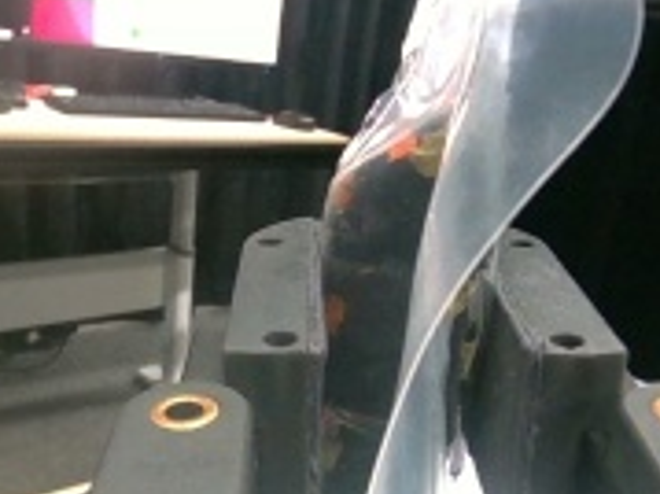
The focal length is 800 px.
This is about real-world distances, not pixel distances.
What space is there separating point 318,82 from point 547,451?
2624 millimetres

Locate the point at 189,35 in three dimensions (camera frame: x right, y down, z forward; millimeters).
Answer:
(-310, -465, 1818)

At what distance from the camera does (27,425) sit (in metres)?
1.83

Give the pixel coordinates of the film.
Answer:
(495, 112)

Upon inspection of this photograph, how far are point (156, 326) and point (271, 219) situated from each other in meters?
0.52

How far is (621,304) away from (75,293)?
3.878 ft

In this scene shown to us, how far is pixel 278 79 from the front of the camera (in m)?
2.55

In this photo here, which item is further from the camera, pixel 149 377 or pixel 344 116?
pixel 344 116

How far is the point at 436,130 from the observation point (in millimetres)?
98

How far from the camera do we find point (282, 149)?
4.527 feet

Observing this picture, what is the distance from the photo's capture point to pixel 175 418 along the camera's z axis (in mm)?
79

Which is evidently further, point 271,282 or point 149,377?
point 149,377

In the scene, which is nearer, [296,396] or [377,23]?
[296,396]

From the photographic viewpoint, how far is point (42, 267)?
5.862 feet

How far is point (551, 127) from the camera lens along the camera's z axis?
0.09 m

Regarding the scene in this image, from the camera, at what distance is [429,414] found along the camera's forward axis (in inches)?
3.60

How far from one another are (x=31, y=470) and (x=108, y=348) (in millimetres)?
672

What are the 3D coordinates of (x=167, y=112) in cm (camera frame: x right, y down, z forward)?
(-31.6, -25.9, 159.1)
